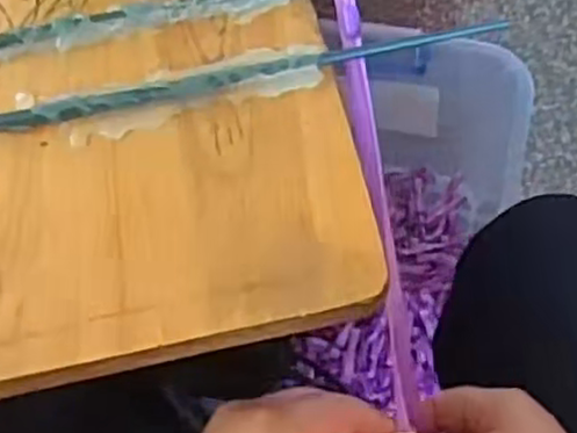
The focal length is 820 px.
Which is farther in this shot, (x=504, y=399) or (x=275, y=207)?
(x=504, y=399)

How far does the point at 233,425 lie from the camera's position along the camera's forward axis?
35.6cm

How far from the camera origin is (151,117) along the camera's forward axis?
0.357 m

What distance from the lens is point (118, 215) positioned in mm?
339

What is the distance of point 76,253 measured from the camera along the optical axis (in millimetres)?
332

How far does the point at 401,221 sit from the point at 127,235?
0.789m

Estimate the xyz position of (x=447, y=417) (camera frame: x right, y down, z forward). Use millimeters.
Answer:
(87, 110, 454)

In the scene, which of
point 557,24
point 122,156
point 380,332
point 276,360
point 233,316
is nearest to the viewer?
point 233,316

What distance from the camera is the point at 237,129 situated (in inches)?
13.87

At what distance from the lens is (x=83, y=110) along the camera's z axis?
35.8 centimetres

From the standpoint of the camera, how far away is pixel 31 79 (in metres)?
0.374

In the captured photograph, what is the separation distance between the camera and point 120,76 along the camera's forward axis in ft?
1.231

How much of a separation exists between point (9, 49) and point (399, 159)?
0.794m

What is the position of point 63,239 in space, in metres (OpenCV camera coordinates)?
(-0.093, 0.010, 0.336)

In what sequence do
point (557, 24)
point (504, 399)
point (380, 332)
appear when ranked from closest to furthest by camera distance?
point (504, 399)
point (380, 332)
point (557, 24)

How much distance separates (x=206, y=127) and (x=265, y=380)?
372mm

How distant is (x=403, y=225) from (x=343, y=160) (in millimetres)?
761

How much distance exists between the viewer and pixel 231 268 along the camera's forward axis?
32.1 cm

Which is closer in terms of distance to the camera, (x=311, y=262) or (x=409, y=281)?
(x=311, y=262)

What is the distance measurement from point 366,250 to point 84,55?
0.536 feet

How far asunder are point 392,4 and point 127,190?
42.17 inches

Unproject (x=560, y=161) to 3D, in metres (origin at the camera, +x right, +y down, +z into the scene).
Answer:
(0.385, -0.078, 1.171)

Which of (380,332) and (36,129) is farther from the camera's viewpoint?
(380,332)
